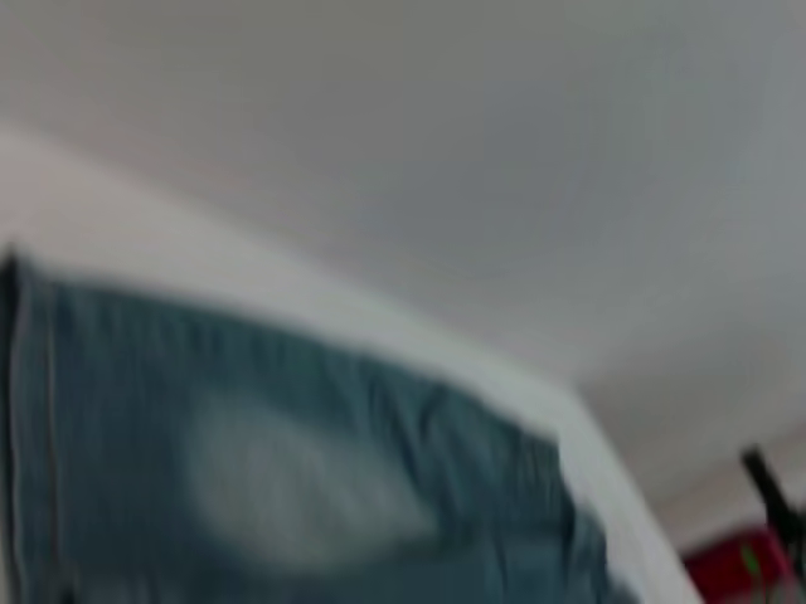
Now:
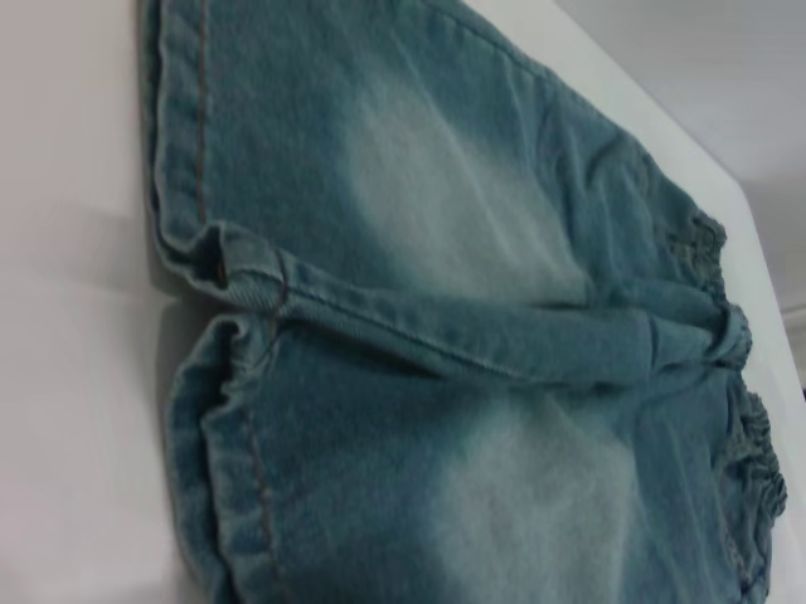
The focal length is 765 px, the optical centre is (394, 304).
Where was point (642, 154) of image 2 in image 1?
[468, 401]
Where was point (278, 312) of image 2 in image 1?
out of view
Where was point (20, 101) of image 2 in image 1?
out of view
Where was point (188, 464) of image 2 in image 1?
out of view
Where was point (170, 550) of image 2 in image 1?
out of view
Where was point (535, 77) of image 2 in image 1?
[355, 363]
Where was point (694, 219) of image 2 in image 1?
[528, 443]
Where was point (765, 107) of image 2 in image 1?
[565, 331]
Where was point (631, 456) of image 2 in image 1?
out of view
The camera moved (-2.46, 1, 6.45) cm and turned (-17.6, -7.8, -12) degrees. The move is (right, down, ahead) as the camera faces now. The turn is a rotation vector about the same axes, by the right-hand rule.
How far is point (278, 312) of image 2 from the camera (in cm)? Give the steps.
Same point in image 1: out of view, so can't triangulate
Estimated depth: about 17.9 cm
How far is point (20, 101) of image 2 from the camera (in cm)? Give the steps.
Same point in image 1: out of view, so can't triangulate
Estimated depth: about 17.9 cm
